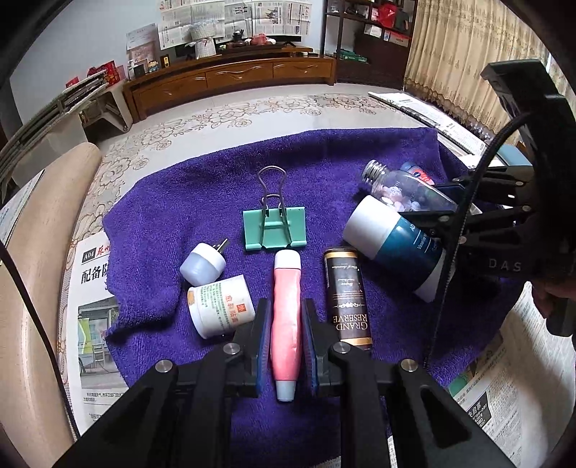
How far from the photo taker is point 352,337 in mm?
109

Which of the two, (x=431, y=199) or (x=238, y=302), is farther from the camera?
(x=431, y=199)

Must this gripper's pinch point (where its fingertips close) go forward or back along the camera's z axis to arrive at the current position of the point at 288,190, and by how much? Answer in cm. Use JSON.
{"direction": "forward", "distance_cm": 5.0}

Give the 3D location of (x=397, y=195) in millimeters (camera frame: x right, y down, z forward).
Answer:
(87, -42, 150)

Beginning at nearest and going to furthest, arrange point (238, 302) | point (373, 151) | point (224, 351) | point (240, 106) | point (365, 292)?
point (224, 351) < point (238, 302) < point (365, 292) < point (373, 151) < point (240, 106)

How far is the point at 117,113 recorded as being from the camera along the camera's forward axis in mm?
1092

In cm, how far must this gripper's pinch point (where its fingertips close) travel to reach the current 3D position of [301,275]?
2.4

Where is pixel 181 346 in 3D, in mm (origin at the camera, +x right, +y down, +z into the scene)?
(-60, 55, 109)

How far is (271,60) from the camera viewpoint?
1.316 m

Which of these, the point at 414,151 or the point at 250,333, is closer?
the point at 250,333

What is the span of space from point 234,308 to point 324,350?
0.048 meters

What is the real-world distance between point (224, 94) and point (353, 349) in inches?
78.14

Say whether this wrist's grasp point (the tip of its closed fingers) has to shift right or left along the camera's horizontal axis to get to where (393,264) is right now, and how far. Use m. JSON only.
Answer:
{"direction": "right", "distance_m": 0.067}

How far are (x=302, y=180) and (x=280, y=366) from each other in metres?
0.149

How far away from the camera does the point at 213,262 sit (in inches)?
4.84

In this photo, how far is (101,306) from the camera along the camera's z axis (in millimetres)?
127

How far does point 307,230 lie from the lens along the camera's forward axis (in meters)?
0.159

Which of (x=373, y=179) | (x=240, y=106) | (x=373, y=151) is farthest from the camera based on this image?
(x=240, y=106)

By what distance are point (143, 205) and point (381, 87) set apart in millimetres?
2747

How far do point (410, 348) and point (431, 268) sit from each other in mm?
51

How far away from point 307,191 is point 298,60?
1975 mm

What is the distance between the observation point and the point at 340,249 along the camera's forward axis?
5.51 inches

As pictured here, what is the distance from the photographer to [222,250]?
0.483 ft

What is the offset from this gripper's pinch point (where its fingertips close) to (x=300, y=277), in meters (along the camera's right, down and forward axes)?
(0.010, -0.019, 0.001)

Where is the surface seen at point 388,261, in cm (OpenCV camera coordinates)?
(6.3, 0.6, 12.5)

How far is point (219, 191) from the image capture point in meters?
0.171

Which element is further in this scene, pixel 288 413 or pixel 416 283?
pixel 416 283
